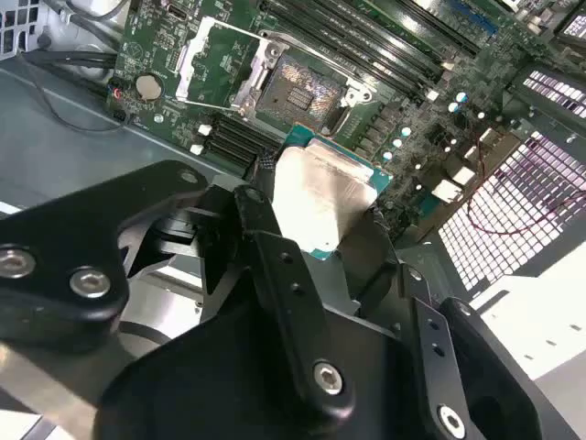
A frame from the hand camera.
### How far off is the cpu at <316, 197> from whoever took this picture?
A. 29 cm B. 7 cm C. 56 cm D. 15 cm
D. 15 cm

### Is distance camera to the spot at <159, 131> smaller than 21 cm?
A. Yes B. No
B. No

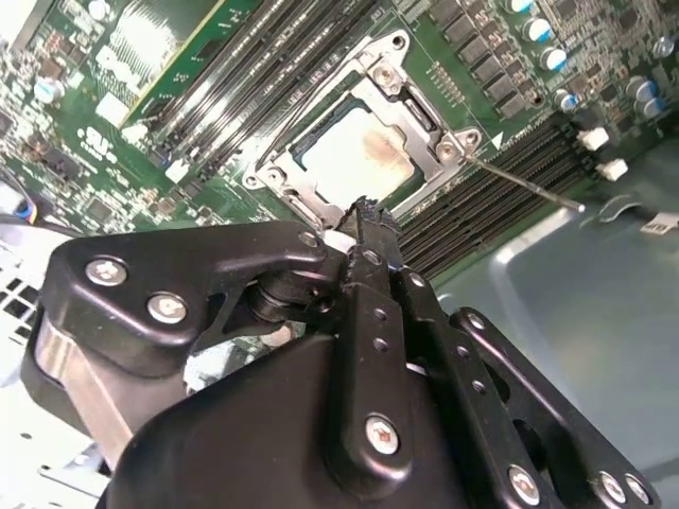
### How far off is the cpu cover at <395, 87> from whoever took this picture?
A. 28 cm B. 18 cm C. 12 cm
B. 18 cm

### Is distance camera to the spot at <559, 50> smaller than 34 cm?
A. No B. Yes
B. Yes

